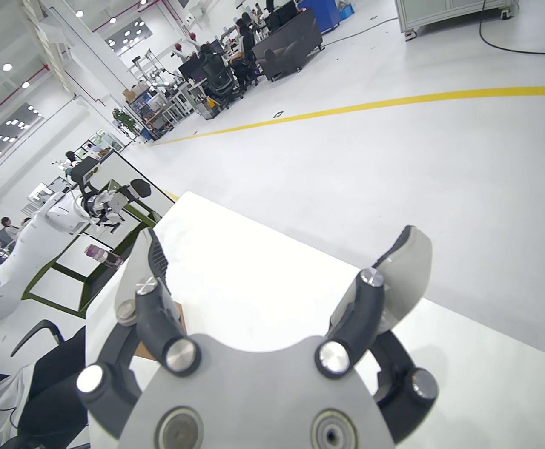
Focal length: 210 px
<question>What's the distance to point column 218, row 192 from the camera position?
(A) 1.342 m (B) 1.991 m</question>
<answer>(B) 1.991 m</answer>
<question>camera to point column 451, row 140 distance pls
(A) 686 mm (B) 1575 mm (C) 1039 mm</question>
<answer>(C) 1039 mm</answer>
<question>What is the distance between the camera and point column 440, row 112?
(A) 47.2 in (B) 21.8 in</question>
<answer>(A) 47.2 in</answer>
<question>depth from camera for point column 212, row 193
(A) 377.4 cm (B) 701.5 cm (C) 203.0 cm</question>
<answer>(C) 203.0 cm</answer>
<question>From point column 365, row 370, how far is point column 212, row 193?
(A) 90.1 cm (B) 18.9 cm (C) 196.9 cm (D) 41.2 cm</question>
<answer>(C) 196.9 cm</answer>
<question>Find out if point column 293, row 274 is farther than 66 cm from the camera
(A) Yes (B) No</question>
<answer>(B) No</answer>
